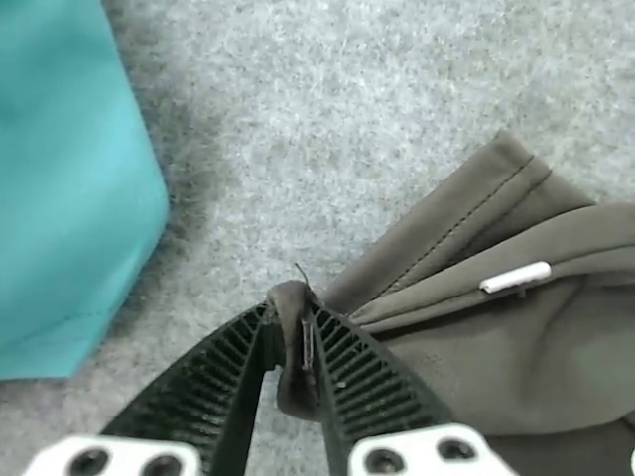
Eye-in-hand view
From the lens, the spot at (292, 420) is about 5.1 inches away.
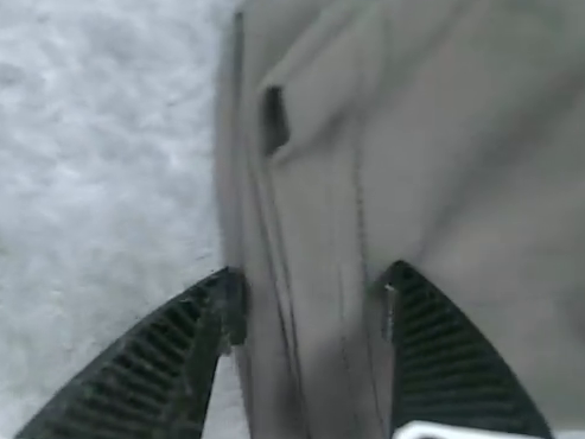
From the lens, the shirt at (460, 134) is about 4.4 inches away.
